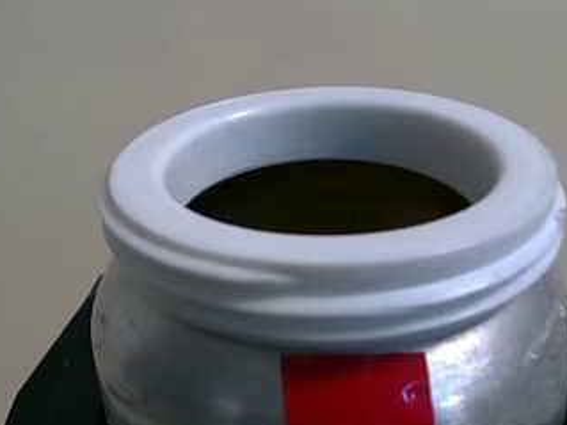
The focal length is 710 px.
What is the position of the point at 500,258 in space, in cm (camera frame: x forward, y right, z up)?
(7.5, 2.3, -0.5)

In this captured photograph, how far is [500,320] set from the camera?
77mm

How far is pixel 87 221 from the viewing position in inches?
10.03

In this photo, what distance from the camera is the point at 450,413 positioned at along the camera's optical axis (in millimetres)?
71

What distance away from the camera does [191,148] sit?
0.321 ft

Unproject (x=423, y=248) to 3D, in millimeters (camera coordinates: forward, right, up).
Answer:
(71, 14, -4)

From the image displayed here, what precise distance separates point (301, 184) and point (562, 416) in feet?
0.162

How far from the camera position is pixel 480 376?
0.073 m

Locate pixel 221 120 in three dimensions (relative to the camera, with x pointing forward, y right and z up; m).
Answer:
(0.102, -0.009, 0.013)

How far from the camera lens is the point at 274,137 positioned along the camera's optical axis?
0.106 m

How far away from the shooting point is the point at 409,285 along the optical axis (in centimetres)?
7.0

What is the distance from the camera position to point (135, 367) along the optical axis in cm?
7.7

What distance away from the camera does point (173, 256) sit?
0.240 ft

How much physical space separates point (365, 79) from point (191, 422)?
289mm
